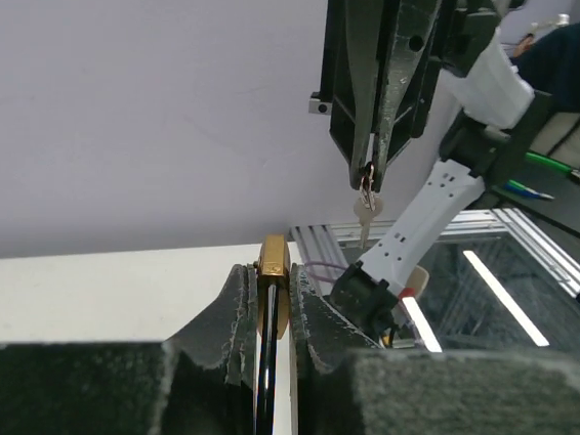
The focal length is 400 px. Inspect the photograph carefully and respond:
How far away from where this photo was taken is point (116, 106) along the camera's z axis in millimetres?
651

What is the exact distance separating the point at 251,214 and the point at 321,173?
0.545ft

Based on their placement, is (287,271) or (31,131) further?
(31,131)

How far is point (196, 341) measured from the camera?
7.7cm

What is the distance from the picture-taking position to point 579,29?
1.456 metres

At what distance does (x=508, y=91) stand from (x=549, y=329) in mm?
469

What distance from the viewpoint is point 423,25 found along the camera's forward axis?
0.212 meters

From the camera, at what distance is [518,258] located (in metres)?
0.857

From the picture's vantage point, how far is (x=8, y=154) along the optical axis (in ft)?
2.168

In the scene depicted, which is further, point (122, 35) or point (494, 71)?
point (122, 35)

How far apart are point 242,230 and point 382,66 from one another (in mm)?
665

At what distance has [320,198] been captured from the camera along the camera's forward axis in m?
0.847

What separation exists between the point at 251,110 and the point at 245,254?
0.908 feet

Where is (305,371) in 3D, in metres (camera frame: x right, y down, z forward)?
(0.003, 0.026, 0.068)

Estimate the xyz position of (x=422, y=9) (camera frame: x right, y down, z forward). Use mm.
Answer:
(68, -107, 211)

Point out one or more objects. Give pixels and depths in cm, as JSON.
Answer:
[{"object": "padlock", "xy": [275, 263], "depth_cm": 14.0}]

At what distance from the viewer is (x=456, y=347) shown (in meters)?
0.651

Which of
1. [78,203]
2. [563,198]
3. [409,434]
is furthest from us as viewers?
[563,198]
